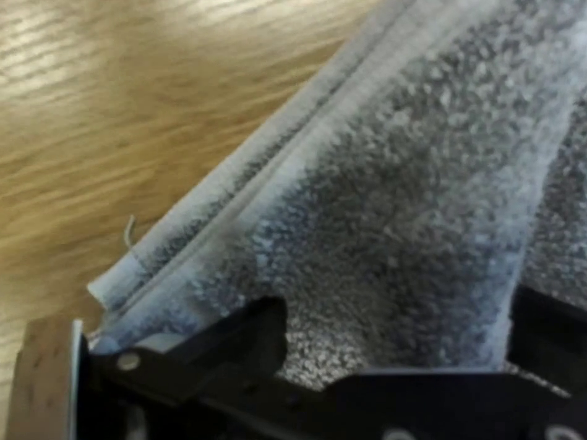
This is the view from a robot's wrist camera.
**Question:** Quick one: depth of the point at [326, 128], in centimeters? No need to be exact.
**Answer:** Its depth is about 13 centimeters.

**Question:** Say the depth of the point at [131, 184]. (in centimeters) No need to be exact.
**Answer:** Roughly 14 centimeters.

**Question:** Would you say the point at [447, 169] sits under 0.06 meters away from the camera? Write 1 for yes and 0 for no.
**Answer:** 0

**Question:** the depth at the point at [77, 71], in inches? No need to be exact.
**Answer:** That's 5 inches.

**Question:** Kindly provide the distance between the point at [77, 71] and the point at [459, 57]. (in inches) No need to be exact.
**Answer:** The distance is about 4 inches.

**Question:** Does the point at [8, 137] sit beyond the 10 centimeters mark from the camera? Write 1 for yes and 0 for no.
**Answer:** 1

